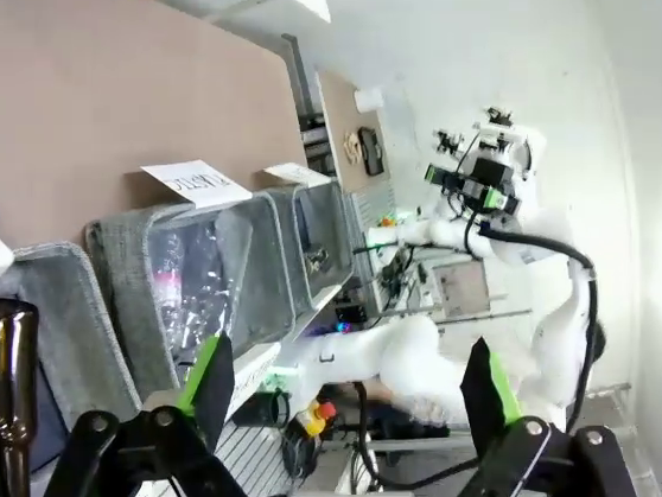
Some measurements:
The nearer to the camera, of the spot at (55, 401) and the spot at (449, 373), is the spot at (55, 401).
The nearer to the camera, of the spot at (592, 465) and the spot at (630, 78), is the spot at (592, 465).
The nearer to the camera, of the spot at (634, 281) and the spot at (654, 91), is the spot at (654, 91).
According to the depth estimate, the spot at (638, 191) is 2.58 meters from the camera.
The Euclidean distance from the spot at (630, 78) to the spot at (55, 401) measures 3.32 meters.
